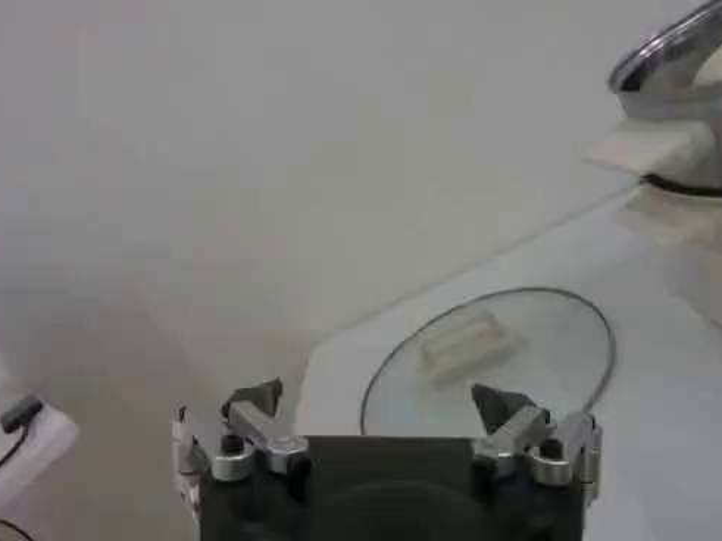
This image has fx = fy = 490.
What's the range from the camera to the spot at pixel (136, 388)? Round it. around 91 cm
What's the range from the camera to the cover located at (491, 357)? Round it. around 52 cm
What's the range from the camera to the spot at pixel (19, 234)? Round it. around 79 cm
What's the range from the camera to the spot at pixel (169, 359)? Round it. around 88 cm
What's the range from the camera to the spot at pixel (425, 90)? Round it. around 65 cm
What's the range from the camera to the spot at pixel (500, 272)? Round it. around 69 cm
